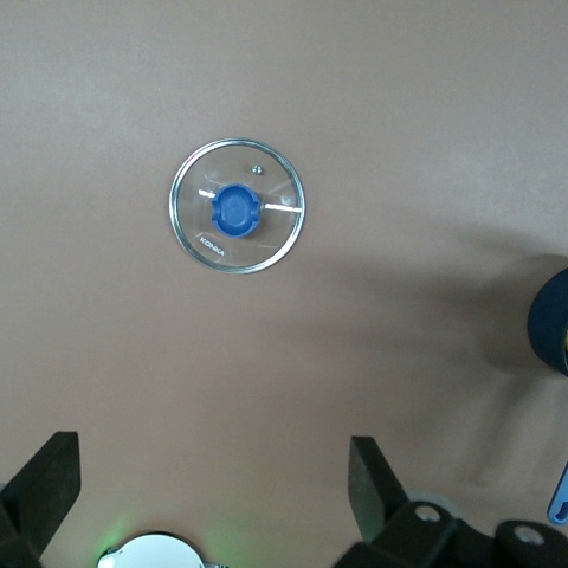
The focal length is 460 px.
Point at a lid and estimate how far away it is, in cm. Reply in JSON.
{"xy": [237, 224], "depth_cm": 53.5}
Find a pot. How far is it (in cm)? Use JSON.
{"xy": [561, 343], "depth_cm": 54.2}
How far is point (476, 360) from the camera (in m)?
0.633
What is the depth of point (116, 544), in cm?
71.2
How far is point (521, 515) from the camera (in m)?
0.689
